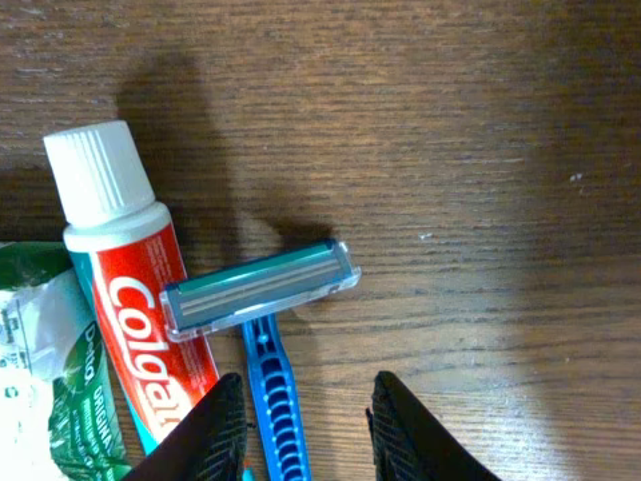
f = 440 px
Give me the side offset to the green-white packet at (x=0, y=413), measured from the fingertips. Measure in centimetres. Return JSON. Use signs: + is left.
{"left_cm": 6.8}

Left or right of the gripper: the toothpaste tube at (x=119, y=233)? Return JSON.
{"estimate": "left"}

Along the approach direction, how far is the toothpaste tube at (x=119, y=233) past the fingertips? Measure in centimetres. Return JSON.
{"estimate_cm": 0.6}

